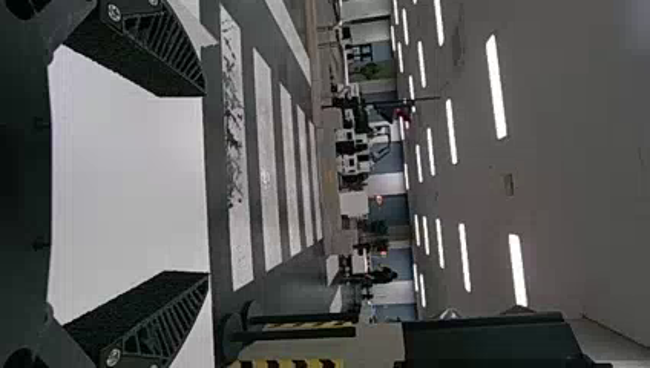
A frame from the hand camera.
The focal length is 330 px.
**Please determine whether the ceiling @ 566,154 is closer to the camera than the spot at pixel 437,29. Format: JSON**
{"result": true}

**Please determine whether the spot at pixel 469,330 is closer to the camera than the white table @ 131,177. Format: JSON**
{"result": false}

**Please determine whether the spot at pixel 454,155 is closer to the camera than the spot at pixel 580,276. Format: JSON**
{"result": false}

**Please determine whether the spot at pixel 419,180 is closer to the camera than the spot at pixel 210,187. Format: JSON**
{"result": false}

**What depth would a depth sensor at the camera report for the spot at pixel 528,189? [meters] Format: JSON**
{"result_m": 3.50}

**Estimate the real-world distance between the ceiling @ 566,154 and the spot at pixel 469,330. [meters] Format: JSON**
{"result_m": 2.06}

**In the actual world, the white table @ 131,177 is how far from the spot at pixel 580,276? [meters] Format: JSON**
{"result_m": 3.32}

